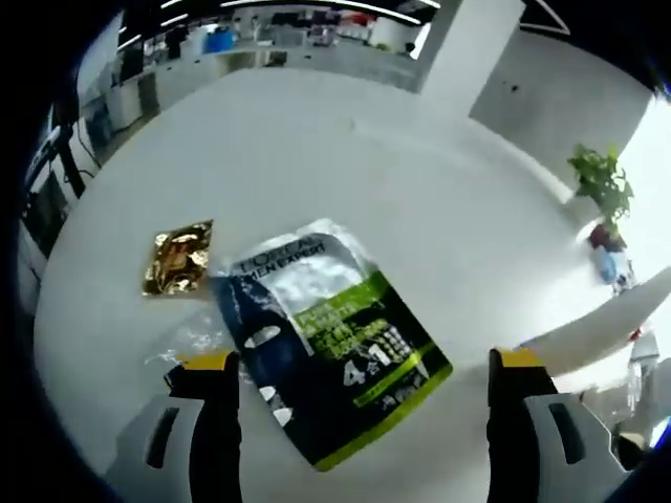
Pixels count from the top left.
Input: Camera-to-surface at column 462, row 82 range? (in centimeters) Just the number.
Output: 167.3
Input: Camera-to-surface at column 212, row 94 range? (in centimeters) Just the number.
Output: 33.0
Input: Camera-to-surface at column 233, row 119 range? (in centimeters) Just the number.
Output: 26.4
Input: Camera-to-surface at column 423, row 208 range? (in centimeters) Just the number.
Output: 23.6
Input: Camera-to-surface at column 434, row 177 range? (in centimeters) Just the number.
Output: 28.6
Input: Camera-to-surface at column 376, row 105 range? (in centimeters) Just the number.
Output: 43.6
